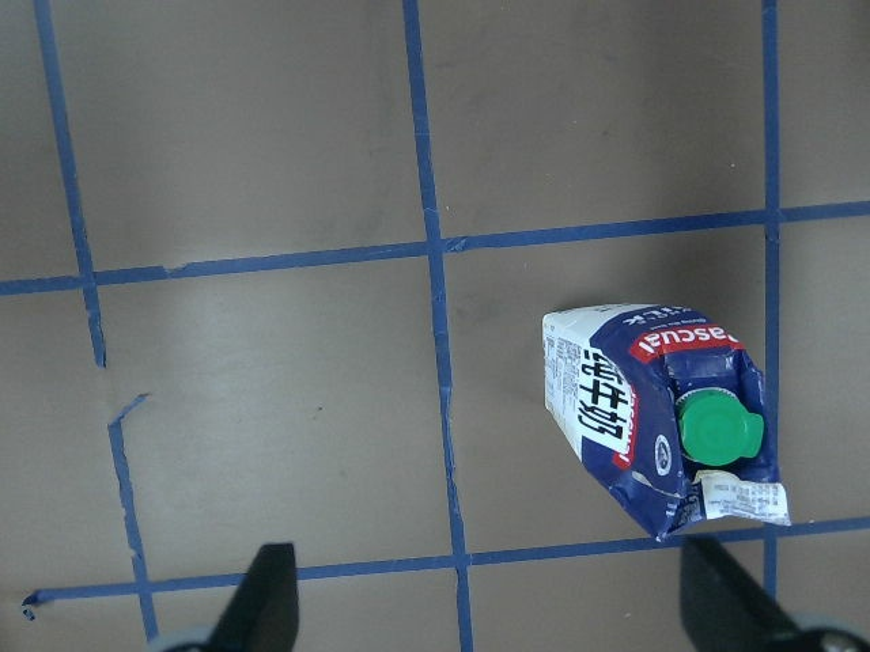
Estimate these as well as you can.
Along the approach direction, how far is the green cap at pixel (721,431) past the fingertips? 4.3 inches
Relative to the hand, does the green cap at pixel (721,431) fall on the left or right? right
